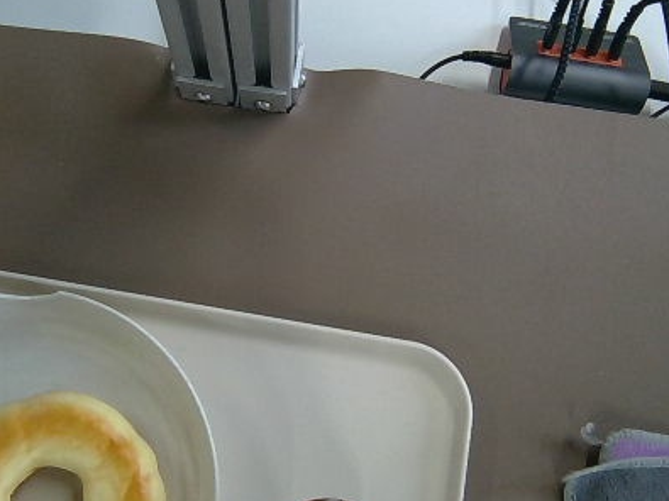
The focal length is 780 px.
What distance separates point (x=510, y=315) from the camera in inches?
approx. 16.4in
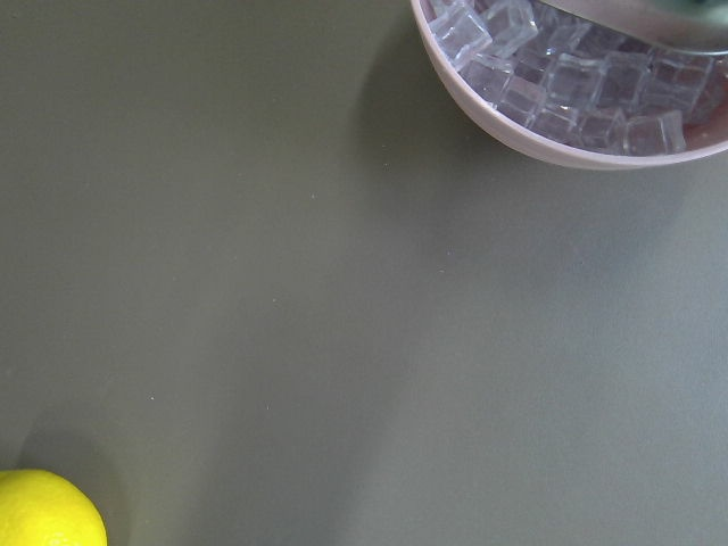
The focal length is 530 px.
What distance separates point (x=94, y=79) from the camera in inches?
approx. 13.4in
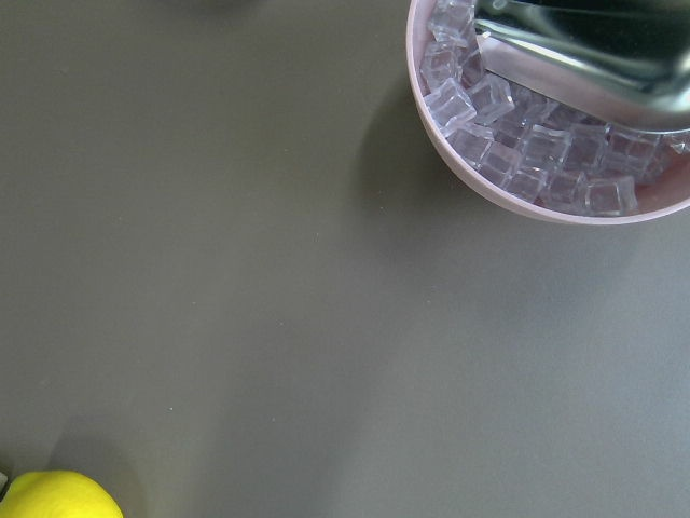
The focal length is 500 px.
What distance separates point (x=311, y=250) from the camera in inches?
approx. 14.1in
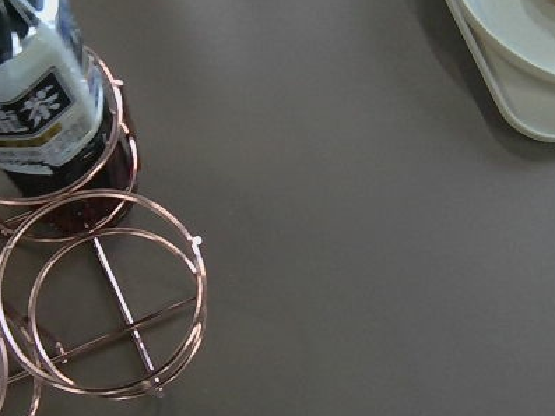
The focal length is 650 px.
What distance separates point (x=429, y=204) from the camera in inches?
approx. 16.4in
